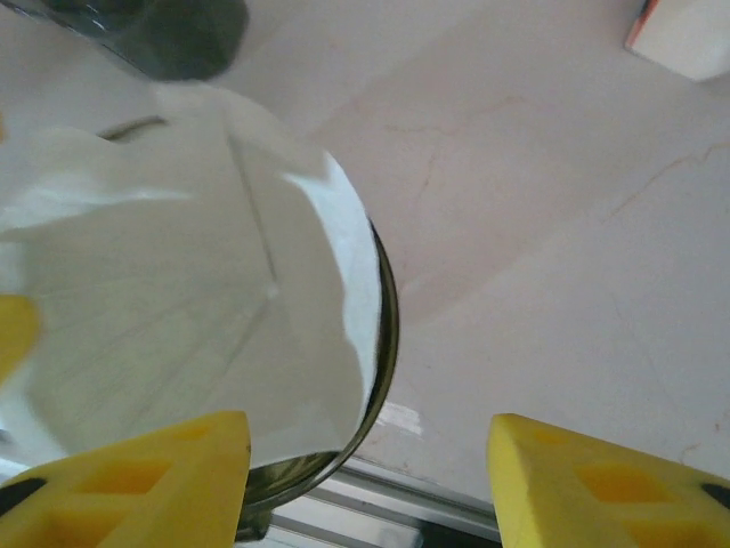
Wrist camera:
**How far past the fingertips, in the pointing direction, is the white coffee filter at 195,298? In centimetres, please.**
about 4.3 centimetres

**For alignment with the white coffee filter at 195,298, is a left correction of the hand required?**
yep

